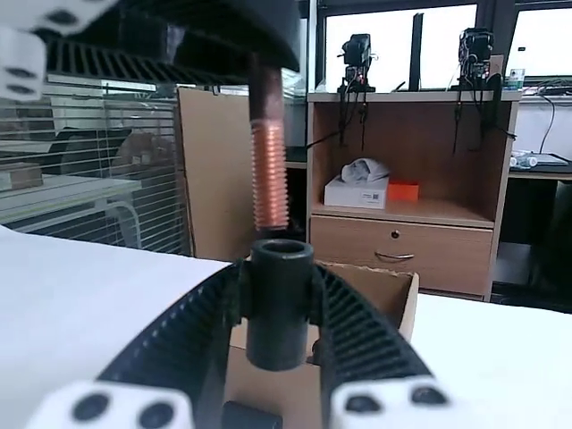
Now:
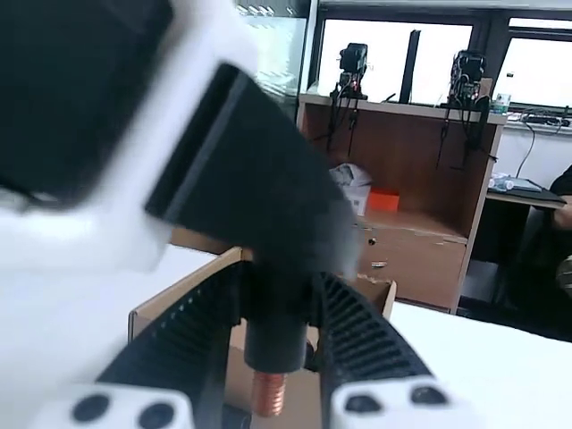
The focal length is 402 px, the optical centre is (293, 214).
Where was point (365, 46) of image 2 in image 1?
[368, 35]
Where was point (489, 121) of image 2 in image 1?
[503, 98]
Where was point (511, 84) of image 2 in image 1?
[524, 58]
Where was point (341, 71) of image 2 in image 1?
[346, 65]
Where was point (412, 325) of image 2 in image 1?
[438, 316]
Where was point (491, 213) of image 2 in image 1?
[517, 192]
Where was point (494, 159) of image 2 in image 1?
[513, 137]
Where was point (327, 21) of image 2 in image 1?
[328, 19]
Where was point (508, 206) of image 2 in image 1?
[535, 184]
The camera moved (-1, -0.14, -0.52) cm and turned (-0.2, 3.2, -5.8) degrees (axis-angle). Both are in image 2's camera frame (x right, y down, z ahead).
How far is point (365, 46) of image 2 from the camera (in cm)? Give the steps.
In image 1: (368, 35)
Lens distortion: small
With the camera's turn undone = (368, 35) rotated by (0.2, -3.2, 5.8) degrees = (363, 42)
Disparity in y = 42 - 46 = -4 px, too small to triangulate
Depth by eye ~ 113.5 cm
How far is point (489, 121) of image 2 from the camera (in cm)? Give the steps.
In image 1: (503, 98)
Lens distortion: small
With the camera's turn undone = (503, 98) rotated by (0.2, -3.2, 5.8) degrees = (486, 120)
Disparity in x = 486 - 489 = -3 px, too small to triangulate
Depth by eye ~ 101.1 cm
